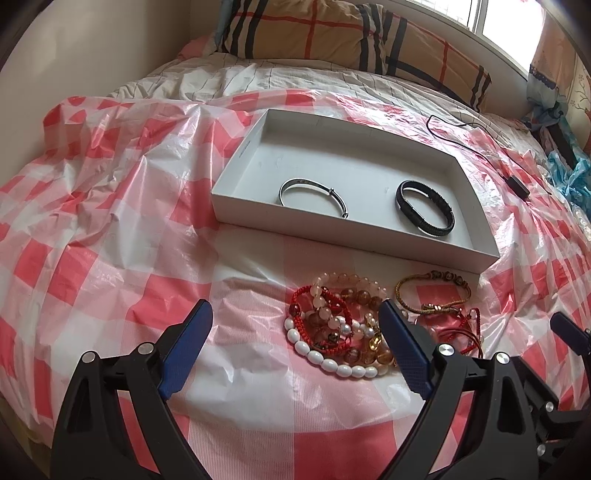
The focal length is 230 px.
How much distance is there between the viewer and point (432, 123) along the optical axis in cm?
44.5

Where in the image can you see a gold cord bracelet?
(434, 292)

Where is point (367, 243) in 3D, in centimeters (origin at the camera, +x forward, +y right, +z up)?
(18.3, 6.2, -0.3)

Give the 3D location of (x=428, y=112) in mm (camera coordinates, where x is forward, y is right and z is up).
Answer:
(519, 408, 389)

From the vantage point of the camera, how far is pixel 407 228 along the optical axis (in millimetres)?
216

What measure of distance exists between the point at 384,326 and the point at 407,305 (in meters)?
0.070

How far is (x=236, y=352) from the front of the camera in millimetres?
116

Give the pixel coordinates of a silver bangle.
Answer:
(313, 196)

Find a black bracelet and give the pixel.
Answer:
(425, 208)

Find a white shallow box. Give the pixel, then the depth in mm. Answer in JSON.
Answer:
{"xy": [355, 236], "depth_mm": 180}

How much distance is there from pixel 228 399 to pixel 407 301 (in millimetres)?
148

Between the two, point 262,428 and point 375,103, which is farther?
point 375,103

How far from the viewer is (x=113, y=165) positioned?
0.728 feet

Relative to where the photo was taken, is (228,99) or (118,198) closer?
(118,198)

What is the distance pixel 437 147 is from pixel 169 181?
1.424 feet

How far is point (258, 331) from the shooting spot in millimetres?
131

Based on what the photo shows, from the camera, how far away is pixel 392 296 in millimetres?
164

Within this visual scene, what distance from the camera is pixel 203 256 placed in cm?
17.6

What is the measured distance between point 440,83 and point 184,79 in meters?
0.946

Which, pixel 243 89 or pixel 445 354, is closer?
pixel 445 354

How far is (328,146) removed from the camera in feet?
0.929
